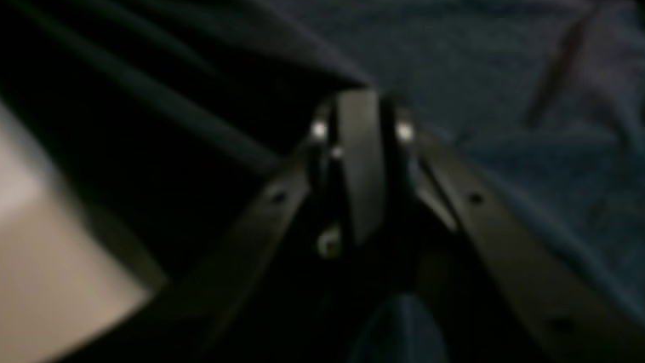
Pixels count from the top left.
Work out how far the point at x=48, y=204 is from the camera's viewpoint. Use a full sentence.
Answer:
Along the camera's viewing axis, the point at x=48, y=204 is 0.216 m out.
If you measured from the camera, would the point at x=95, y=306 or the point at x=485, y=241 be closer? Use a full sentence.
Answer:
Of the point at x=485, y=241 and the point at x=95, y=306, the one nearer the lens is the point at x=485, y=241.
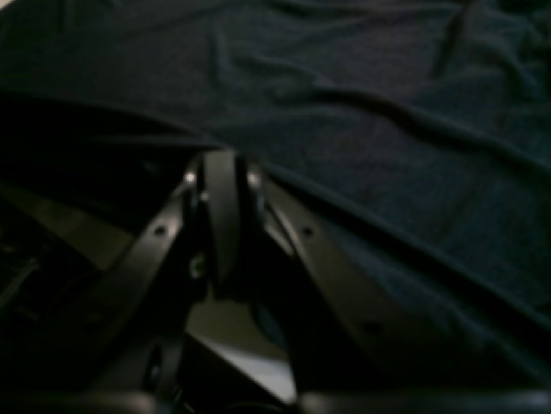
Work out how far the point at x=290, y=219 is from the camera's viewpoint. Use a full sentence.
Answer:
Along the camera's viewing axis, the point at x=290, y=219 is 0.084 m out.
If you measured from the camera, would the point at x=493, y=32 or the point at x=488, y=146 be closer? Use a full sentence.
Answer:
Of the point at x=488, y=146 and the point at x=493, y=32, the one nearer the lens is the point at x=488, y=146.
